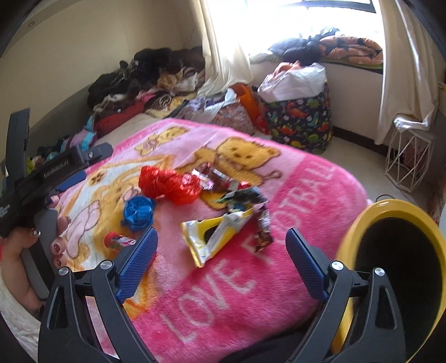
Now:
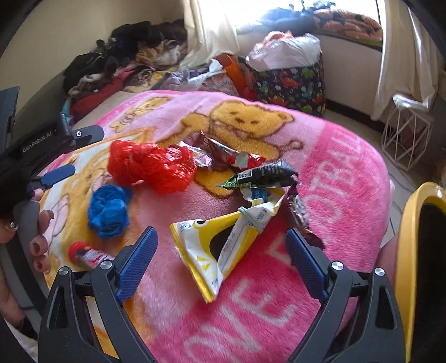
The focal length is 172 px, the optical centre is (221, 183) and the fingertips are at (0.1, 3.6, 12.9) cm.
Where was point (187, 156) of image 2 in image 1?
[196, 181]
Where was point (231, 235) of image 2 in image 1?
[216, 230]
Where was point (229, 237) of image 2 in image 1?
[215, 231]
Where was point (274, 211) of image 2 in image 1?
[245, 218]
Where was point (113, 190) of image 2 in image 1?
[143, 199]
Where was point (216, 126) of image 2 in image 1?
[220, 160]
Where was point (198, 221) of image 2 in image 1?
[198, 220]
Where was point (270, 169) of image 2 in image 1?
[246, 192]
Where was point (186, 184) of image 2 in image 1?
[194, 199]
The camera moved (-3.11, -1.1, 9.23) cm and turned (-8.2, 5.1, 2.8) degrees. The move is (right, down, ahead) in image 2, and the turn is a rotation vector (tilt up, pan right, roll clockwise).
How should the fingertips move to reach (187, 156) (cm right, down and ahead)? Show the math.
Match in image 1: (196, 181)
Lens distortion: small
Corrected for the turn = (196, 181) rotated by (8.2, -5.1, -2.8) degrees = (179, 158)
Shift in x = 179 - 187 = -8 px, too small to triangulate
Depth ≈ 19.7 cm
Right of the camera ≈ -4.1 cm
Down from the camera ≈ -3.1 cm
Offset = (right, down, depth) - fingertips = (-4.1, -3.1, 19.7) - (0.1, 3.6, 12.9) = (-4.2, -6.7, 6.8) cm
Between the fingers? no
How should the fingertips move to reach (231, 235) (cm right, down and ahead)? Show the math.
Match in image 1: (216, 230)
Lens distortion: small
Corrected for the turn = (216, 230) rotated by (8.2, -5.1, -2.8) degrees = (203, 205)
Shift in y = 205 - 235 = -30 px
Pixels from centre = 205 - 183 = 22 px
Depth = (focal length * move down - pixels from centre * move ahead) / shift = (172 * (-1.1) - 22 * 9.23) / (-30) = (-189.2 - 203.06) / (-30) = -392.26 / (-30) = 13.1 cm
Right of the camera = (x - centre x) * depth / focal length = (231 - 221) * 13.1 / 172 = 0.8 cm
Down from the camera = (y - centre y) * depth / focal length = (235 - 183) * 13.1 / 172 = 4.0 cm
Offset = (right, down, depth) - fingertips = (0.8, 4.0, 13.1) - (0.1, 3.6, 12.9) = (0.7, 0.4, 0.2) cm
Between the fingers? yes
